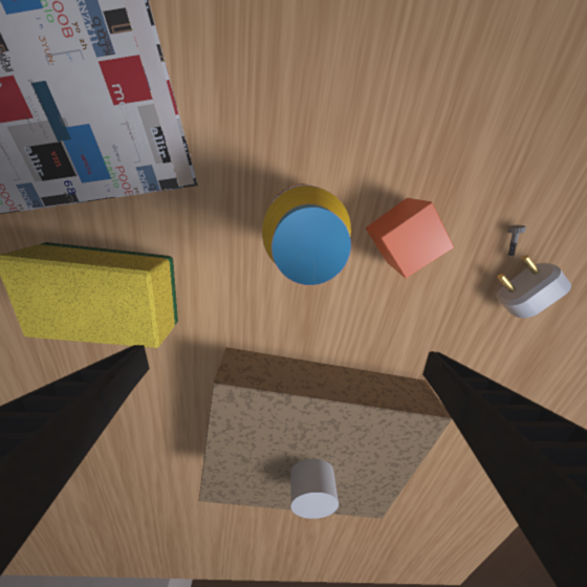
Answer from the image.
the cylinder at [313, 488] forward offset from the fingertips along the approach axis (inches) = 1.7
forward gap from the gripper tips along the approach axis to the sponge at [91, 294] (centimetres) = 6.4
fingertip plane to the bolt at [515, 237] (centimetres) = 9.8
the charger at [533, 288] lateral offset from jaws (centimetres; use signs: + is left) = -17.4
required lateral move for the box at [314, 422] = right
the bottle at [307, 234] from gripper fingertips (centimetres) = 4.9
